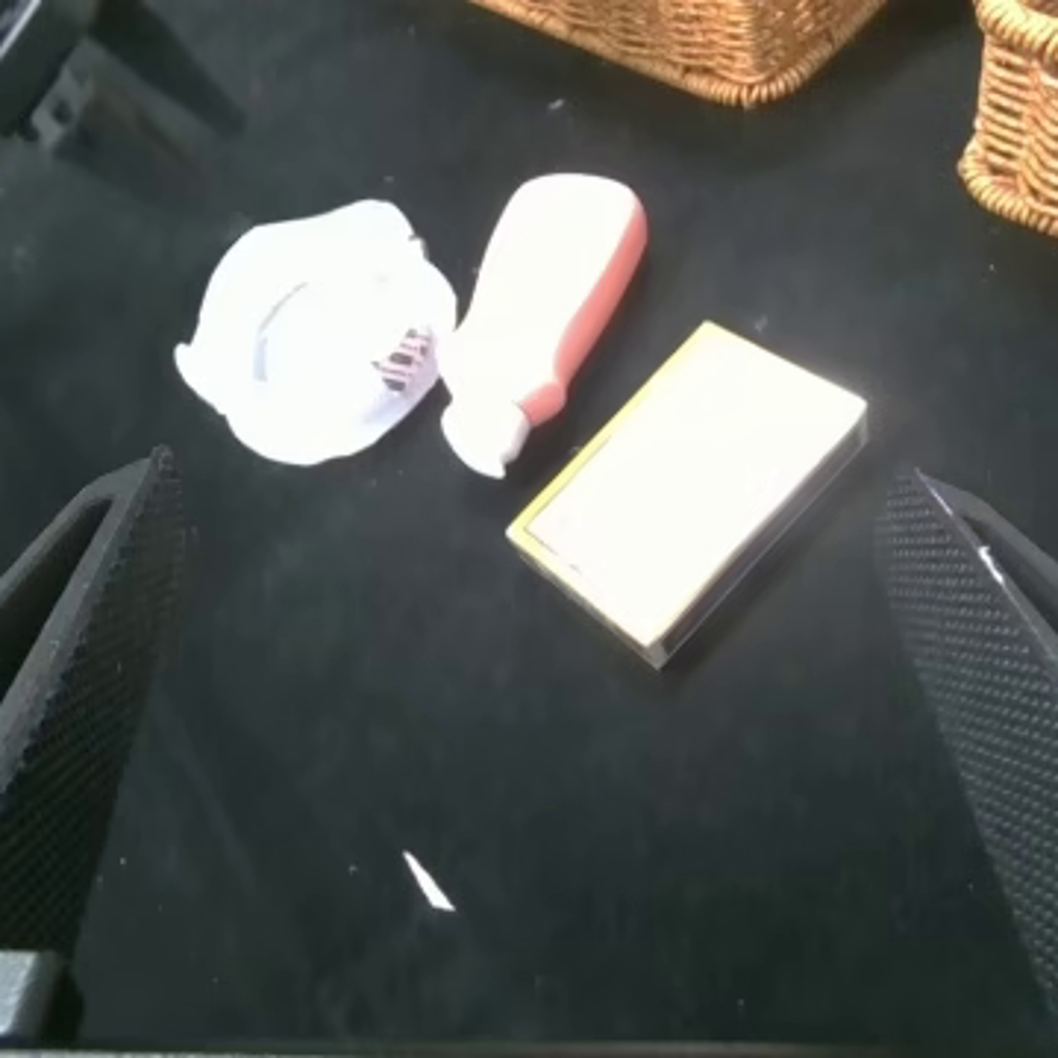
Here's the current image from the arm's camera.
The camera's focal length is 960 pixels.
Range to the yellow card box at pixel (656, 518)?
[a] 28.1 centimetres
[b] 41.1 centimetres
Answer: [a]
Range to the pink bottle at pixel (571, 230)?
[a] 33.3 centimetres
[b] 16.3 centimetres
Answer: [a]
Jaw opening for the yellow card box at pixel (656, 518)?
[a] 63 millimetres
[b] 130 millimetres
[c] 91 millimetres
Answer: [a]
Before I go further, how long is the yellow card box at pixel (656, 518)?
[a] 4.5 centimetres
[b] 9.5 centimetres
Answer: [b]
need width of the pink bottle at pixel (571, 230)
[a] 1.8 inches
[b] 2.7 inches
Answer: [a]
